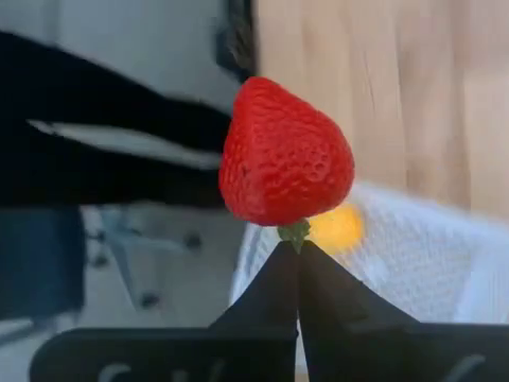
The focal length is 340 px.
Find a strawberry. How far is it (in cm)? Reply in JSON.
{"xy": [284, 153], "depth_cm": 8.5}
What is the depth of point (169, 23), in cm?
136.4
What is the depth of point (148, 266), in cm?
142.9
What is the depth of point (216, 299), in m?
1.29
